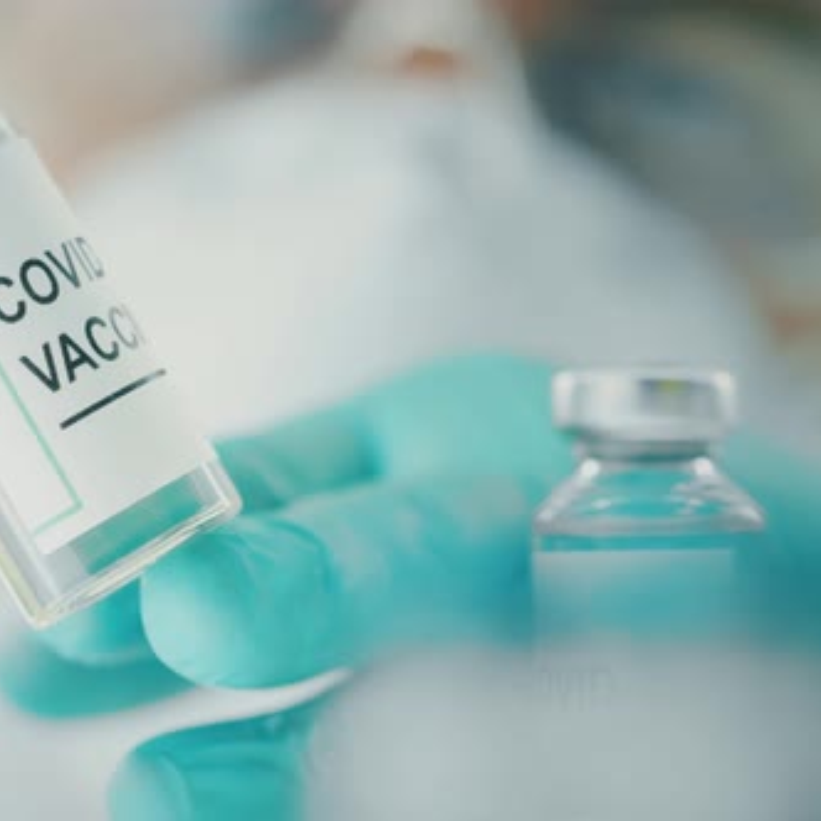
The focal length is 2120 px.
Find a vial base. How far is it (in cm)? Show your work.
Location: (132, 542)
Edges: (25, 614), (228, 480)
Size in pixels = sqrt((228 - 25)^2 + (614 - 480)^2) = 243 px
True size ≈ 2.3 cm
Distance from the camera = focal length * true size / size in pixels = 2120 * 2.3 / 243 = 20.1 cm
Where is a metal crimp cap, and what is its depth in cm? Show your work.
Location: (644, 404)
Edges: (552, 401), (735, 406)
Size in pixels = sqrt((735 - 552)^2 + (406 - 401)^2) = 183 px
True size ≈ 1.9 cm
Distance from the camera = focal length * true size / size in pixels = 2120 * 1.9 / 183 = 22.0 cm
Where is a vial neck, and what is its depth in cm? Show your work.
Location: (646, 456)
Edges: (577, 451), (710, 458)
Size in pixels = sqrt((710 - 577)^2 + (458 - 451)^2) = 133 px
True size ≈ 1.5 cm
Distance from the camera = focal length * true size / size in pixels = 2120 * 1.5 / 133 = 23.9 cm
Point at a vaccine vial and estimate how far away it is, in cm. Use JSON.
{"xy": [8, 344], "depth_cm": 19.3}
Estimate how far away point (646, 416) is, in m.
0.224
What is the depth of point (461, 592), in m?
0.242
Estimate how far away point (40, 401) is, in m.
0.193
